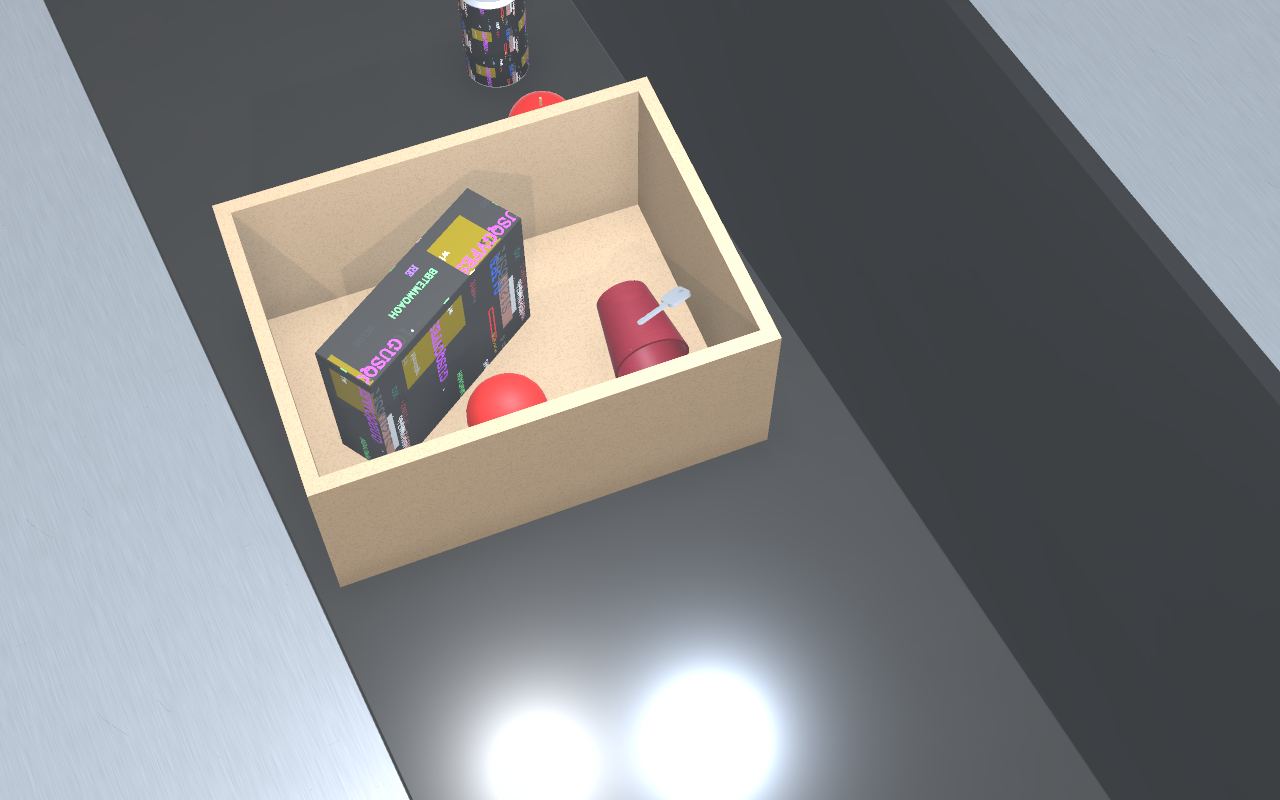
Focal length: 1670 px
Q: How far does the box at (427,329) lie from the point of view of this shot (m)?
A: 1.39
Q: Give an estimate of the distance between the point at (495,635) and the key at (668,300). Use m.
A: 0.33
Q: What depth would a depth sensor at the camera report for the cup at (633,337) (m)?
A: 1.48
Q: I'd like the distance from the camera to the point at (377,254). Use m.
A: 1.55
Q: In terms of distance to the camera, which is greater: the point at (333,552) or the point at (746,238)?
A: point at (746,238)
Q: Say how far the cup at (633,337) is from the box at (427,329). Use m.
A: 0.19
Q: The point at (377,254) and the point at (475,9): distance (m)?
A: 0.27
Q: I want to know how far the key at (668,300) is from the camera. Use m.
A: 1.49
